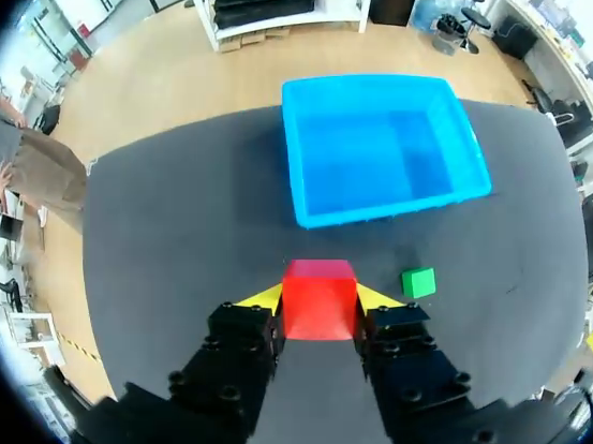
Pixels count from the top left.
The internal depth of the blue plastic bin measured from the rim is 0.071m.
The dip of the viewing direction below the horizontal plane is 79 deg.
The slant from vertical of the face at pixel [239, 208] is 90 deg.
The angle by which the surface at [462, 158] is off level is 89 deg.
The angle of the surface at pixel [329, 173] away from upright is 87 deg.
